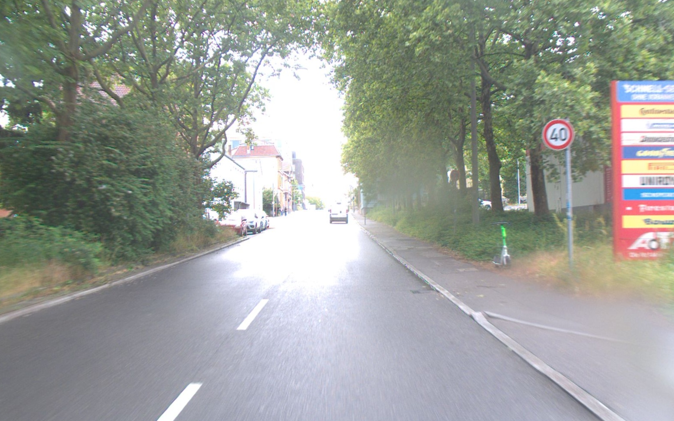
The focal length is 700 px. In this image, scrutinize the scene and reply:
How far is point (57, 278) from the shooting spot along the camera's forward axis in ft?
42.3

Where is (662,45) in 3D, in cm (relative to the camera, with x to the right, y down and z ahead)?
(921, -445, 1947)

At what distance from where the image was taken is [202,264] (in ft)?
65.4

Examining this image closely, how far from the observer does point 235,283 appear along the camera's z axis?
14.9 meters

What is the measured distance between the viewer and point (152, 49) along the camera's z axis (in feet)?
75.8

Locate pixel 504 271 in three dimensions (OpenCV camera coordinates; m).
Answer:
(4.01, 1.39, 16.56)

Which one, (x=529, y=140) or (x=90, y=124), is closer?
(x=90, y=124)

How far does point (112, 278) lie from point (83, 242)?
121cm

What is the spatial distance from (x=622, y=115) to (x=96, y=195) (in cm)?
1141

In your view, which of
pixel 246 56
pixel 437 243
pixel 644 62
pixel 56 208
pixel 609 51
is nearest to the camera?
pixel 56 208

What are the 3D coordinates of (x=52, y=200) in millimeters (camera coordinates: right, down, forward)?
(-6537, -221, 16221)

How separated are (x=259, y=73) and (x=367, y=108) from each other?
638 cm

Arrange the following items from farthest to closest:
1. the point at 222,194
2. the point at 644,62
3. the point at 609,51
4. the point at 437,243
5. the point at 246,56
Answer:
the point at 222,194 > the point at 246,56 > the point at 437,243 > the point at 609,51 > the point at 644,62

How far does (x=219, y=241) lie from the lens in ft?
97.3

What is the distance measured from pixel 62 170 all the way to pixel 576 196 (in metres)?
30.7

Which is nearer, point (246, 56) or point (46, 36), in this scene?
point (46, 36)

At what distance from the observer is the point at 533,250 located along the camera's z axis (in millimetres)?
18723

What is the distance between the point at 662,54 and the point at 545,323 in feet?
53.2

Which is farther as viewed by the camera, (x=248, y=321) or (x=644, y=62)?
(x=644, y=62)

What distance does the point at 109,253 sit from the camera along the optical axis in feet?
54.2

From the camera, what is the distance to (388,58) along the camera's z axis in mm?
22883

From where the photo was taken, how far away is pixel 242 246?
29.6 meters

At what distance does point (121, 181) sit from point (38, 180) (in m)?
2.56
